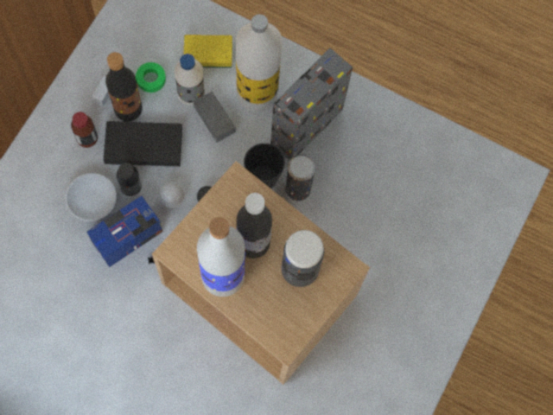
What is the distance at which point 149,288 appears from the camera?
78.79 inches

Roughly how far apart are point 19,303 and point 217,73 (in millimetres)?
626

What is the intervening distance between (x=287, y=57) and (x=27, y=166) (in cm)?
59.1

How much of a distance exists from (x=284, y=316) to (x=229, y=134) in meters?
0.488

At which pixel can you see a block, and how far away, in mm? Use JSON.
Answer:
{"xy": [100, 93], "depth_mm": 2093}

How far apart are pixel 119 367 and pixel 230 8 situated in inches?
57.14

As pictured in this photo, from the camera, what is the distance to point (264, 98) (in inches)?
81.24

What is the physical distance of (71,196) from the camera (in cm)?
203.6

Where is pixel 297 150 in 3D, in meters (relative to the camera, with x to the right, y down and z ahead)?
(0.043, -0.117, 2.056)

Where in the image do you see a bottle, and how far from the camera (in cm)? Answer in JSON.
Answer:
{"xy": [221, 258], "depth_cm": 157.1}

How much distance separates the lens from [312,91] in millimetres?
1914

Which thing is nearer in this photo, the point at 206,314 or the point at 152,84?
the point at 206,314

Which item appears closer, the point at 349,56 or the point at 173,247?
the point at 173,247

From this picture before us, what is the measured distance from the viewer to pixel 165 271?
1.912 meters

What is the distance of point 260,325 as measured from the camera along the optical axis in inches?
69.24

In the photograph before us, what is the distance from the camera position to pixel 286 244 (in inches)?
65.27

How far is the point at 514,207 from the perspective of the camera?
2.077 meters

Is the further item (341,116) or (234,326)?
(341,116)

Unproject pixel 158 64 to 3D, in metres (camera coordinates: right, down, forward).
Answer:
(-0.248, -0.301, 2.129)
